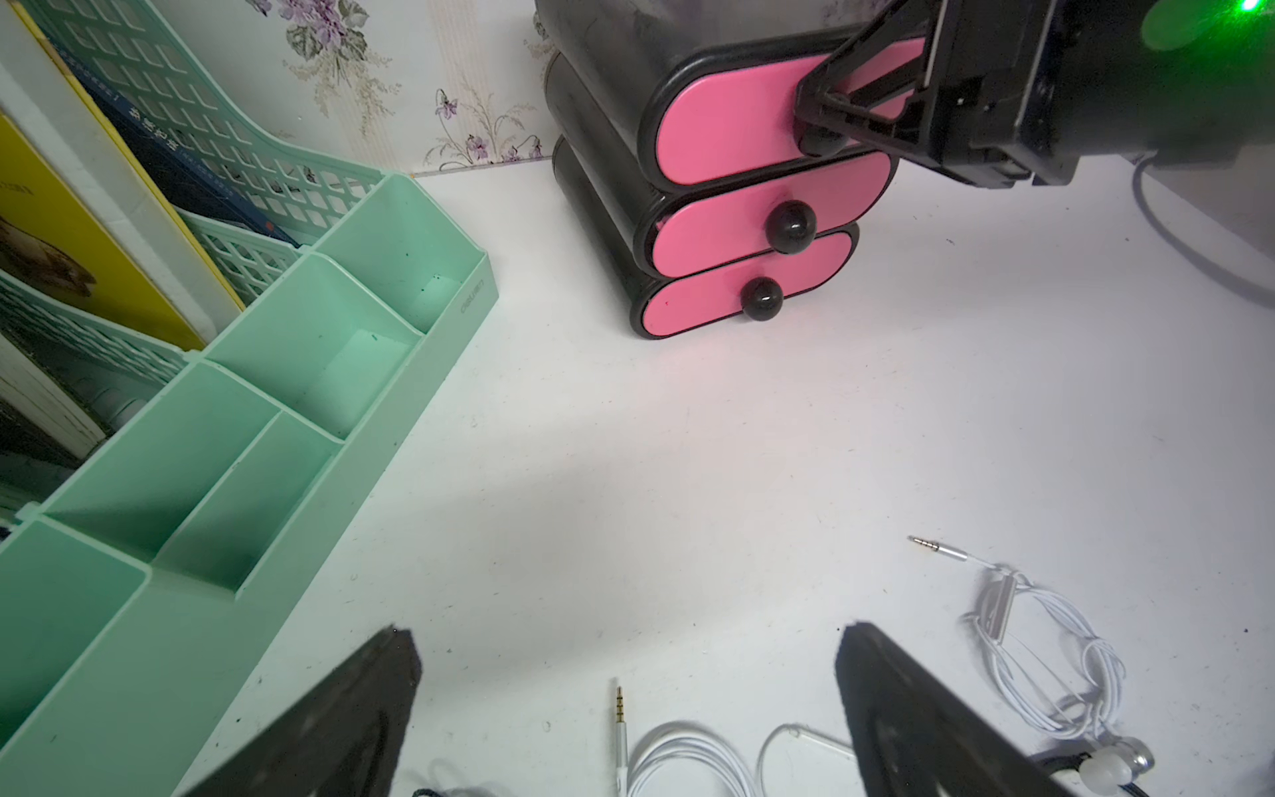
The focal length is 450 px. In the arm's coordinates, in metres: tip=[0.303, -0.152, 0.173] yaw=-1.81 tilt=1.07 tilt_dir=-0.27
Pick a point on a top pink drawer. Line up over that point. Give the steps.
Top pink drawer: pixel (725, 131)
Spot straight below the gripper: (615, 691)
Error right in the picture ≈ 0.051 m
Error up in the picture ≈ 0.218 m
Picture right, in the arm's axes = (cos(yaw), sin(yaw)) = (cos(-1.81), sin(-1.81)) = (-0.237, -0.972)
Picture up, in the arm's axes = (-sin(yaw), cos(yaw)) = (0.972, -0.237)
Move = error right * picture right + error up * picture up = 0.051 * (-0.237, -0.972) + 0.218 * (0.972, -0.237) = (0.200, -0.101) m
New position = tip + move = (0.303, -0.152) + (0.200, -0.101) = (0.503, -0.253) m
Distance to move = sqrt(0.200^2 + (-0.101)^2) = 0.224 m
Lined up to begin with (within 0.02 m)? 0.224 >= 0.02, so no
